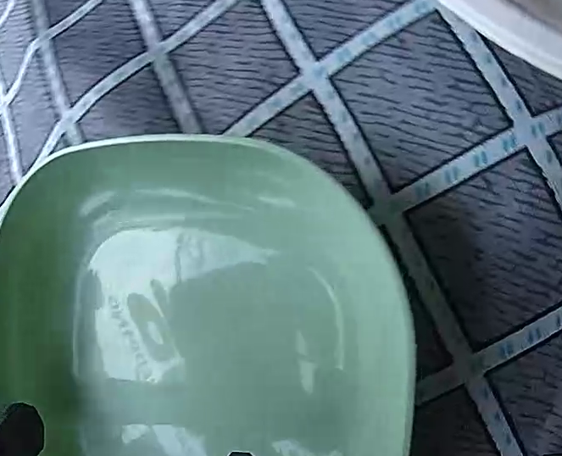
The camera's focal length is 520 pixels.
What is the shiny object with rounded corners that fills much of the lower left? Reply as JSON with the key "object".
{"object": "green plate"}
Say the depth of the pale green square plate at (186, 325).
145 mm
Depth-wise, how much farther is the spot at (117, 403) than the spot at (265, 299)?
21 mm
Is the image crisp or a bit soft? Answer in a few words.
A bit soft
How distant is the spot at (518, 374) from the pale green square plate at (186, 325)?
90 mm
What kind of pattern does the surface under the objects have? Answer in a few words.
Pale crisscross bands on dark grey
